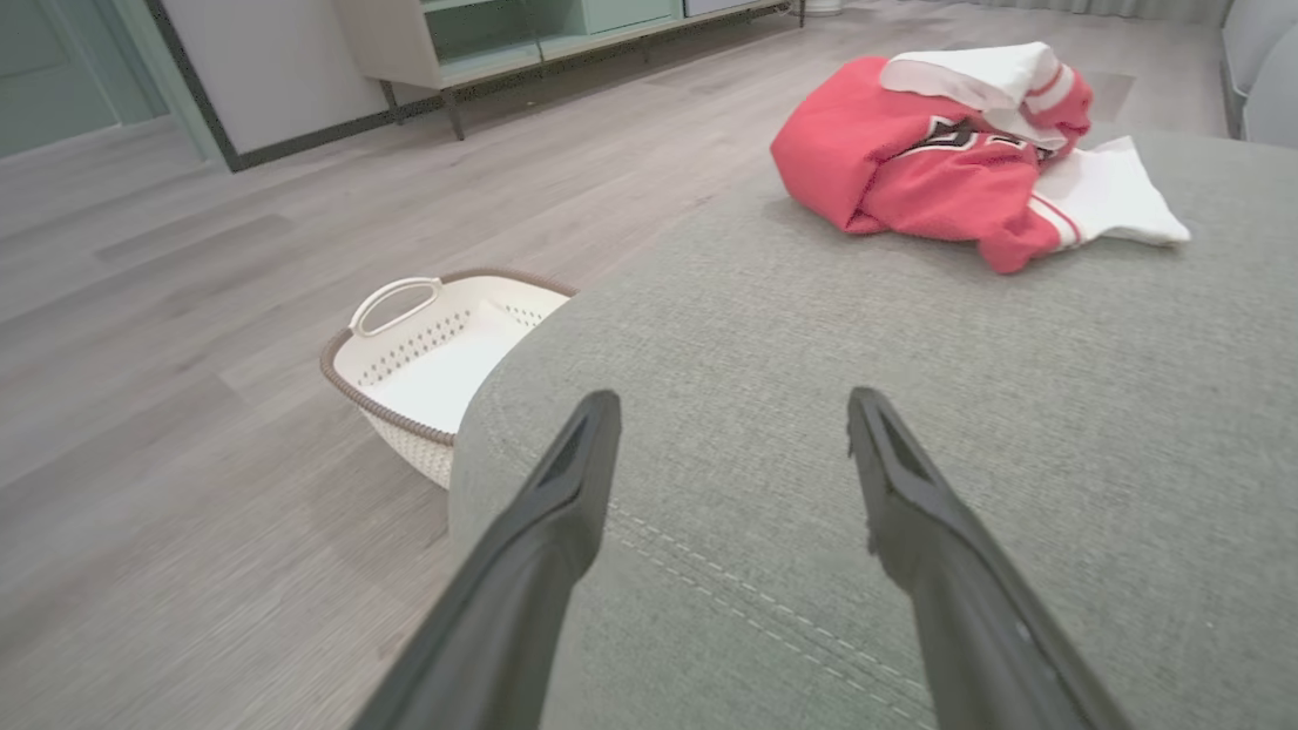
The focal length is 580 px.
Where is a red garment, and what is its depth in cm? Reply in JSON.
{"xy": [896, 161], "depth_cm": 27.8}
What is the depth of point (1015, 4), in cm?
307.1
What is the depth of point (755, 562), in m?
0.178
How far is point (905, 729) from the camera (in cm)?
15.0
